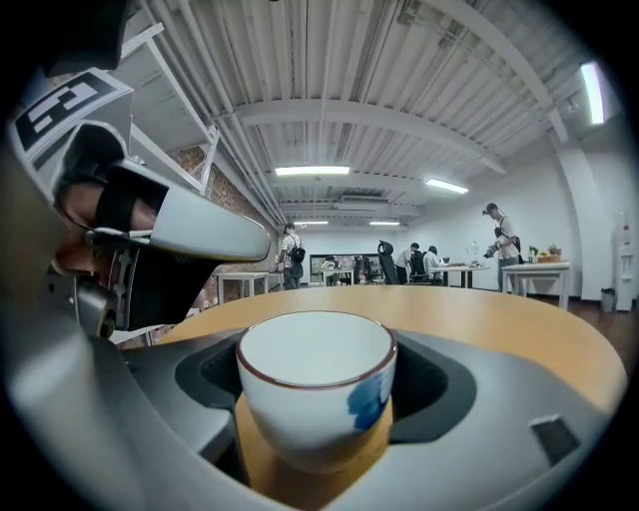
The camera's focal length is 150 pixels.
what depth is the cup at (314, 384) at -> 70 millimetres.
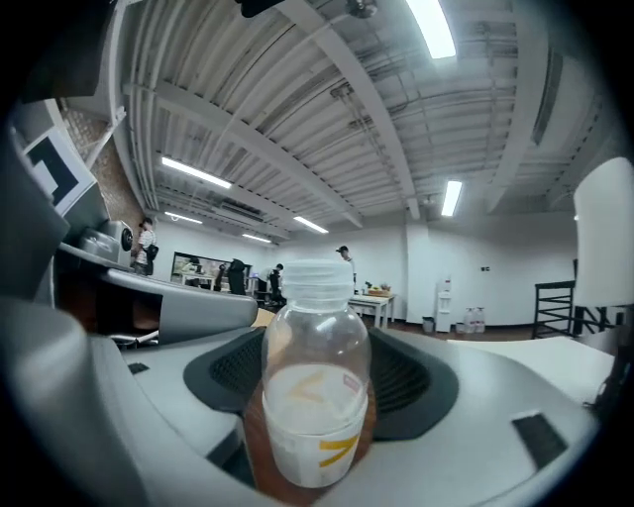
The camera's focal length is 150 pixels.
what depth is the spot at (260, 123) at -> 1622 millimetres.
